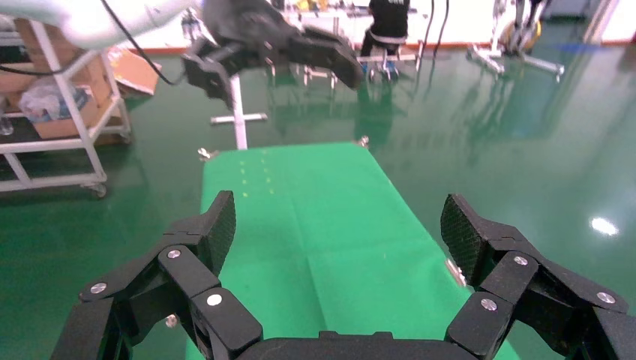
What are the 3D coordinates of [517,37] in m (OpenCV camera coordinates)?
(2.583, -1.922, 4.249)

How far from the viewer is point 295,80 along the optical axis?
12.559ft

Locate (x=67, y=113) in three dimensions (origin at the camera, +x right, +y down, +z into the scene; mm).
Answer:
(-1269, -352, 1628)

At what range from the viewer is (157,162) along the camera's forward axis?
7.318 ft

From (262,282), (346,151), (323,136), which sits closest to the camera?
(262,282)

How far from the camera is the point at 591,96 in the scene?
334.1cm

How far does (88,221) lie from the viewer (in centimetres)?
175.1

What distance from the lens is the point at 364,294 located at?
2.287 feet

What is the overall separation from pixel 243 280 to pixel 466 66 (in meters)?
4.31

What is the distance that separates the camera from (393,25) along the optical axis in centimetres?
329.8

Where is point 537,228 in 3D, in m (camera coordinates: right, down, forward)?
(1.244, 0.256, 1.859)

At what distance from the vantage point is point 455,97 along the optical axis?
132.32 inches

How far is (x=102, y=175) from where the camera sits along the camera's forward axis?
1836 mm

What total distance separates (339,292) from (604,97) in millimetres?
4043

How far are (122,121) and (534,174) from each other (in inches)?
116.95

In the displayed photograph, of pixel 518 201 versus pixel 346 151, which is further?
pixel 518 201

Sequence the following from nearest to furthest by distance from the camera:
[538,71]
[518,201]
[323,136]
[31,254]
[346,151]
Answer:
[346,151] → [31,254] → [518,201] → [323,136] → [538,71]

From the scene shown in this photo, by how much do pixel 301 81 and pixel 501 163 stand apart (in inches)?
91.82

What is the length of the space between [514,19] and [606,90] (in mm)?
1451

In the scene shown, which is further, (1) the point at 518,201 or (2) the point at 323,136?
(2) the point at 323,136

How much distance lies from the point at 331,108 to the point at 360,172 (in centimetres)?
222.8

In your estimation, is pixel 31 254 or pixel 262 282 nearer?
pixel 262 282

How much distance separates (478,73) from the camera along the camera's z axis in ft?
12.78
